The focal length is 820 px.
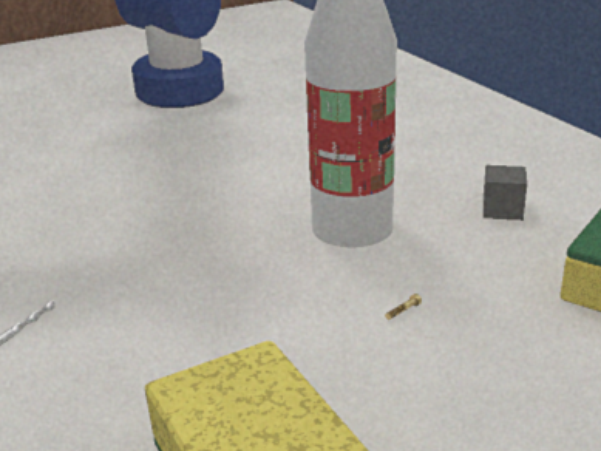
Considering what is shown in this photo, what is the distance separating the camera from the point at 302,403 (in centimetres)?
38.0

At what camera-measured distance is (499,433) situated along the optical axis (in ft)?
1.35

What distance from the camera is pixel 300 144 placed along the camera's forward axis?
0.75 meters

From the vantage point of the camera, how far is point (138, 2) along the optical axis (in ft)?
2.64

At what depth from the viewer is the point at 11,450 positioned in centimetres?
41.9

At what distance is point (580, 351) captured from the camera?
0.47m

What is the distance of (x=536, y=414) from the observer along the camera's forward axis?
1.387ft

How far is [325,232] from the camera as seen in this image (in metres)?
0.59
